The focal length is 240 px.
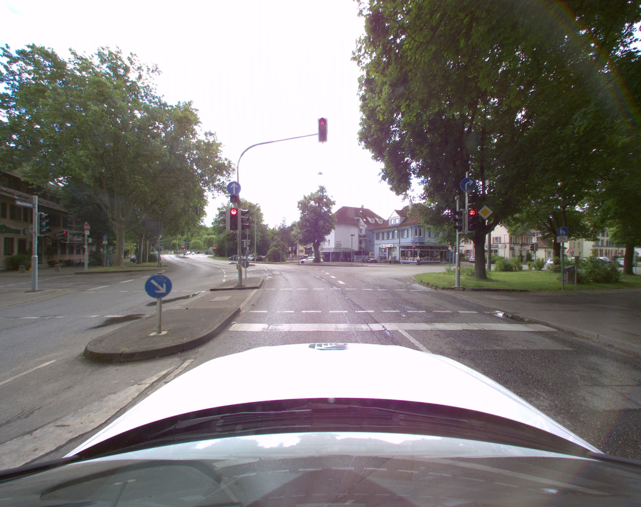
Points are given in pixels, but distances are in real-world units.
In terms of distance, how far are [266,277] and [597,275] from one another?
65.1 feet

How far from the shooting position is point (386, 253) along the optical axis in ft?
168

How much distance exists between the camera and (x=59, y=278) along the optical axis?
54.3ft

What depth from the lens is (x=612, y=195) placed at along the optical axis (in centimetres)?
1401

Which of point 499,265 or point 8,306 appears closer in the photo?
point 8,306

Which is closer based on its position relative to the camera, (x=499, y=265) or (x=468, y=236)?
(x=468, y=236)

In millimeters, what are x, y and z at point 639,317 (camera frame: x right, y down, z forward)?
(7605, 1567, 5808)

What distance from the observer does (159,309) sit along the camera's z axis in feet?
23.1

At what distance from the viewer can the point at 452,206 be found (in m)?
12.6

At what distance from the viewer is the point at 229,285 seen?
1091cm

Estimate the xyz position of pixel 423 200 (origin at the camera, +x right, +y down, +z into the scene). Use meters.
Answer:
(6.92, -3.60, 16.91)

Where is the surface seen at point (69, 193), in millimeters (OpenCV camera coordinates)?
(-25229, -5675, 23655)

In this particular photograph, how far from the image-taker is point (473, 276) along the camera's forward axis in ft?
49.2

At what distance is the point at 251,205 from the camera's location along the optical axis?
71.0 metres

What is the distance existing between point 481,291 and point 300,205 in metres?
29.2

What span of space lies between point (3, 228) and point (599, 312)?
37719mm

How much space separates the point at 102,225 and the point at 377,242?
45.6 metres

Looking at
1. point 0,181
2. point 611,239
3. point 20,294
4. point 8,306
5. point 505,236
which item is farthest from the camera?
point 505,236

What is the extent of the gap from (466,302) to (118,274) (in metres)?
24.0

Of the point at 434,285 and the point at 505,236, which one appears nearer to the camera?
the point at 434,285

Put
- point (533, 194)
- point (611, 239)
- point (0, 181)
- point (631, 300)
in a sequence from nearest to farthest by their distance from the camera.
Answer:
point (631, 300), point (533, 194), point (611, 239), point (0, 181)

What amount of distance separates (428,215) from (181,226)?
133ft

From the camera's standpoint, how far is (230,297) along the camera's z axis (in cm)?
819
